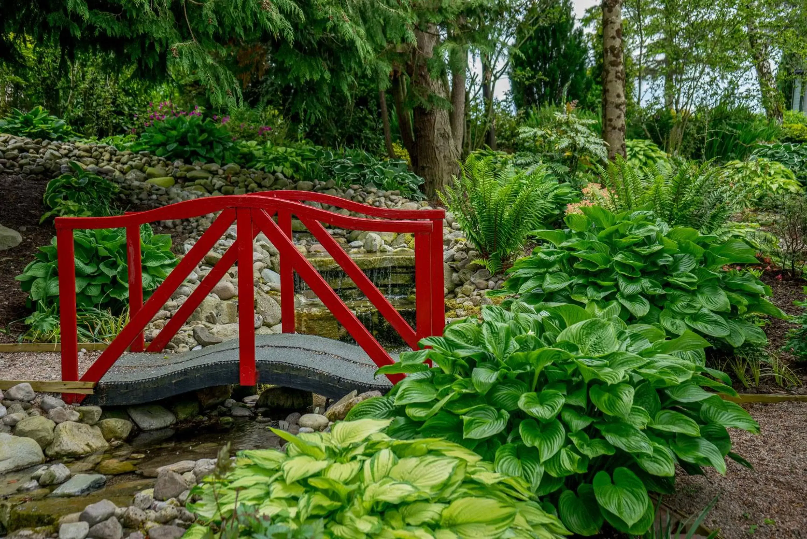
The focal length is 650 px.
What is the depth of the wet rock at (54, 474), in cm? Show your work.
Edge pixels: (38, 481), (70, 470)
Physical span ~ 14.9 cm
Span in pixels = sqrt((70 - 38)**2 + (481 - 470)**2) = 34 px
Distance = focal length * physical span / span in pixels = 650 * 14.9 / 34 = 284.9 cm
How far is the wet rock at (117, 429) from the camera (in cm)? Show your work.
Edge pixels: (98, 425), (133, 424)
Physical span ~ 19.1 cm
Span in pixels = sqrt((133 - 98)**2 + (425 - 424)**2) = 35 px
Distance = focal length * physical span / span in pixels = 650 * 19.1 / 35 = 354.7 cm
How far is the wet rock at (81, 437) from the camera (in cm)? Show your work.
Edge pixels: (45, 451), (109, 445)
Physical span ~ 33.0 cm
Span in pixels = sqrt((109 - 45)**2 + (451 - 445)**2) = 64 px
Distance = focal length * physical span / span in pixels = 650 * 33.0 / 64 = 335.2 cm
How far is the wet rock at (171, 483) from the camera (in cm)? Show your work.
Edge pixels: (153, 487), (189, 487)
Physical span ~ 13.9 cm
Span in pixels = 189 - 153 = 36 px
Distance = focal length * physical span / span in pixels = 650 * 13.9 / 36 = 251.0 cm
